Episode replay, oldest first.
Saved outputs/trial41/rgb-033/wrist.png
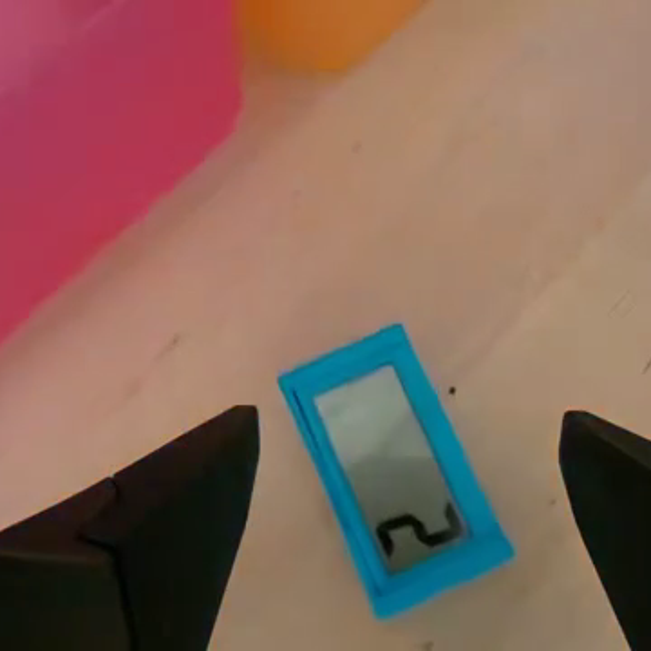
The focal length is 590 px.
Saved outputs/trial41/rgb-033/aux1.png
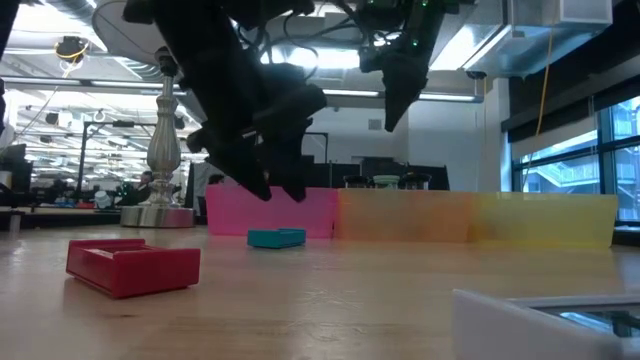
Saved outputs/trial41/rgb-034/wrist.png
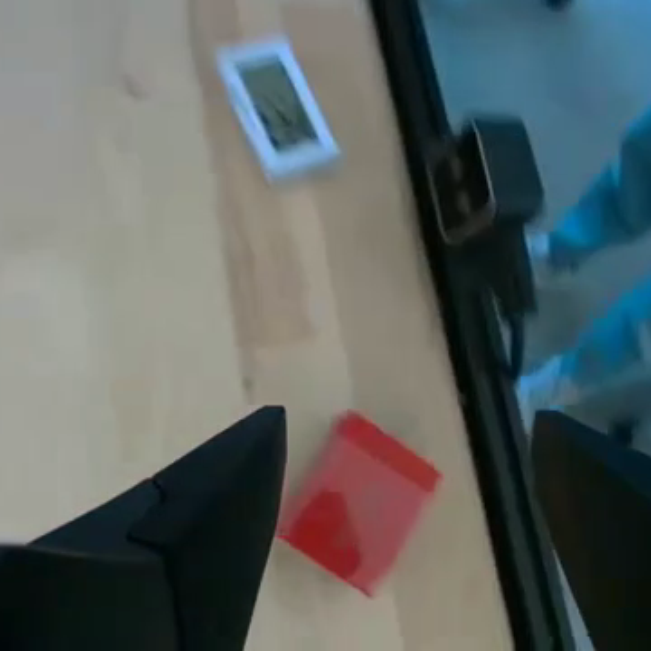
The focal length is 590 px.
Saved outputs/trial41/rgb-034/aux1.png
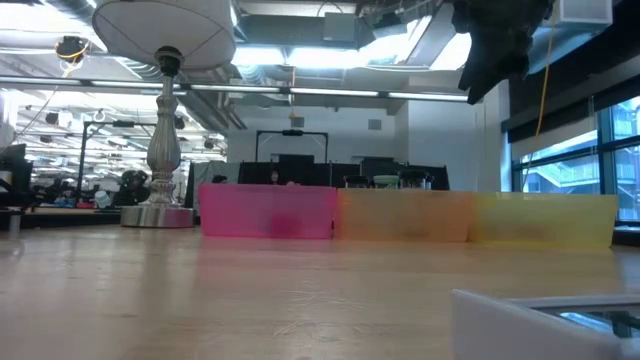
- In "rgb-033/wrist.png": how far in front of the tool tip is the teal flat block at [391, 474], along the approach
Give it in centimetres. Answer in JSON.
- {"result_cm": 2.9}
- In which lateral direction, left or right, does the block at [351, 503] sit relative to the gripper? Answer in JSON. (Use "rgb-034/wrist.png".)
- {"result": "left"}
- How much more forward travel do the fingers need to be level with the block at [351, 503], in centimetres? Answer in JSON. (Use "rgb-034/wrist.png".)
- {"result_cm": 8.8}
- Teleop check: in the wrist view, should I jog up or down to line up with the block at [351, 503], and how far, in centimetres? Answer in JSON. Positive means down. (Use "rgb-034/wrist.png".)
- {"down_cm": 8.0}
